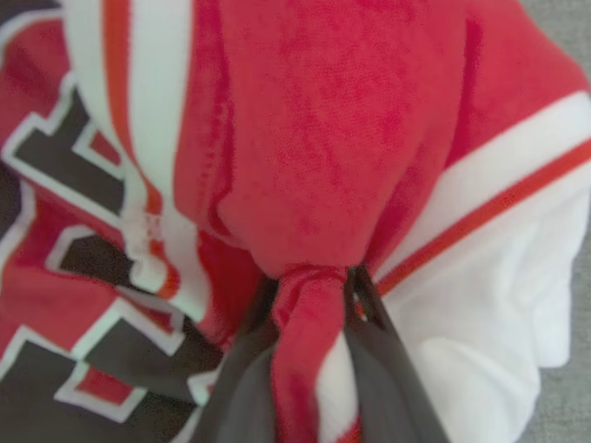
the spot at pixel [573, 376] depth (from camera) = 4.2 inches
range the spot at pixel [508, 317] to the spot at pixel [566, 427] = 2.1 inches
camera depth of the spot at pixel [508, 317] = 3.1 inches
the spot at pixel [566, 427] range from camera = 4.2 inches
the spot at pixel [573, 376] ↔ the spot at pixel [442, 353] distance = 1.9 inches
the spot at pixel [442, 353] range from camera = 3.4 inches
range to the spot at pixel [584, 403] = 4.2 inches
